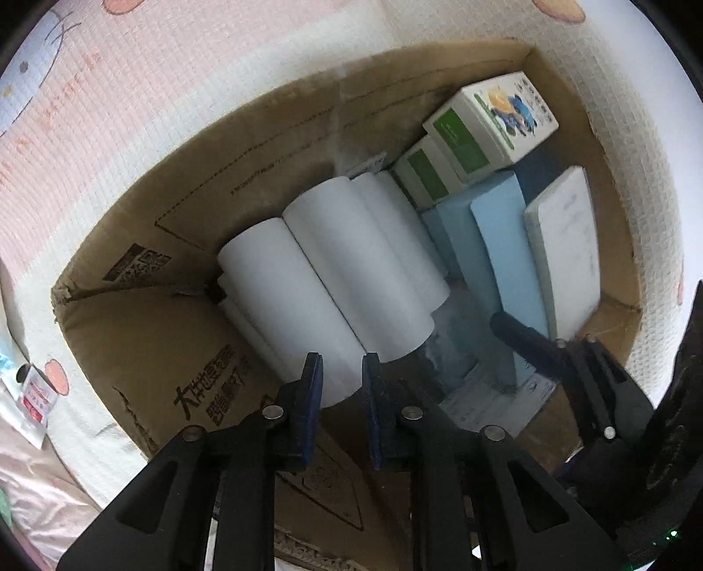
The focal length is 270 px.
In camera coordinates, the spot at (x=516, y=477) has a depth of 4.8 cm.
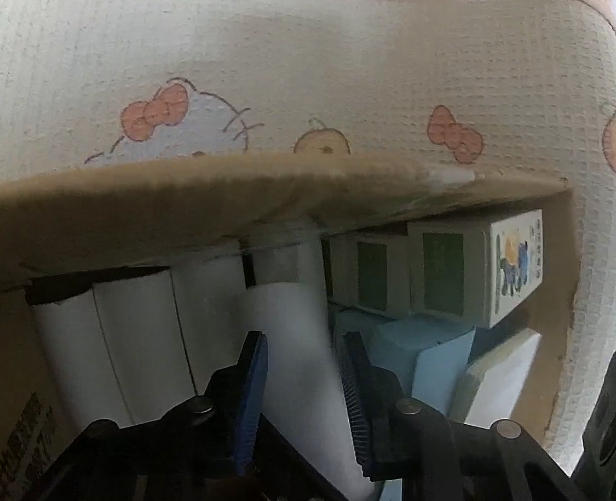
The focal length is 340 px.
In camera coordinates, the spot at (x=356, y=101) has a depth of 27.6 cm.
